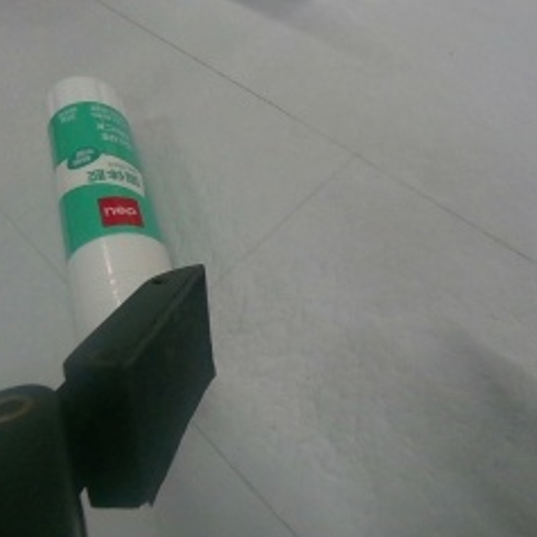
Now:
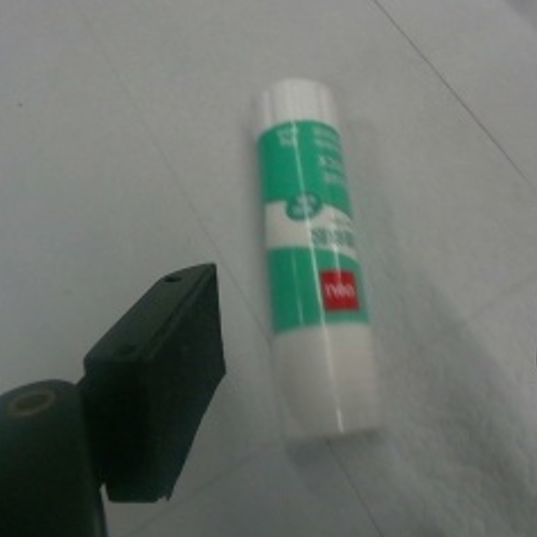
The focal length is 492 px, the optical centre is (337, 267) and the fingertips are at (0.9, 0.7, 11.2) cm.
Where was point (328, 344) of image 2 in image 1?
[106, 249]
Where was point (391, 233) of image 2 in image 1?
[191, 188]
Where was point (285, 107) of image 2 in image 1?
[65, 97]
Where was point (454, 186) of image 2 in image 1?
[242, 141]
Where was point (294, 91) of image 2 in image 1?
[72, 85]
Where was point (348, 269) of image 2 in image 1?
[129, 197]
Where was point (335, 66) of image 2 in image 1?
[130, 86]
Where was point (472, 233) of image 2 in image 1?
[262, 170]
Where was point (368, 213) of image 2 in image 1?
[170, 179]
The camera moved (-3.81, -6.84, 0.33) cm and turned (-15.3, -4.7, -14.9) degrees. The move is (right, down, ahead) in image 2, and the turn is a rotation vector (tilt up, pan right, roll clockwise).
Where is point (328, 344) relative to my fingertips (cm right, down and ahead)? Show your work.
Same point in image 1: (106, 249)
Lens distortion: small
With the camera's turn undone = (106, 249) rotated by (15.3, 4.7, 14.9) degrees = (171, 61)
Parallax in y = 61 - 344 = -283 px
Pixels from centre = 61 - 267 = -206 px
Depth = (focal length × move down - pixels from centre × move ahead) / parallax = (492 × (-6.84) - (-206) × 0.33) / (-283) = (-3365.28 - (-67.98)) / (-283) = -3297.3 / (-283) = 11.7 cm
Right of the camera = (x - centre x) × depth / focal length = (328 - 337) × 11.7 / 492 = -0.2 cm
Down from the camera = (y - centre y) × depth / focal length = (344 - 267) × 11.7 / 492 = 1.8 cm
From the fingertips = (right, down, depth) - fingertips = (-0.2, 1.8, 11.7) - (0.9, 0.7, 11.2) = (-1.1, 1.1, 0.5) cm
Between the fingers? maybe
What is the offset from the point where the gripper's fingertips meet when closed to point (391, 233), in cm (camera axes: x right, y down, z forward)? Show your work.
Same point in image 1: (191, 188)
Lens distortion: small
With the camera's turn undone = (191, 188) rotated by (15.3, 4.7, 14.9) degrees = (267, 14)
Parallax in y = 14 - 233 = -219 px
Pixels from centre = 14 - 267 = -253 px
Depth = (focal length × move down - pixels from centre × move ahead) / parallax = (492 × (-6.84) - (-253) × 0.33) / (-219) = (-3365.28 - (-83.49)) / (-219) = -3281.79 / (-219) = 15.0 cm
Right of the camera = (x - centre x) × depth / focal length = (391 - 337) × 15.0 / 492 = 1.6 cm
Down from the camera = (y - centre y) × depth / focal length = (233 - 267) × 15.0 / 492 = -1.0 cm
From the fingertips = (right, down, depth) - fingertips = (1.6, -1.0, 15.0) - (0.9, 0.7, 11.2) = (0.7, -1.7, 3.8) cm
Between the fingers? no
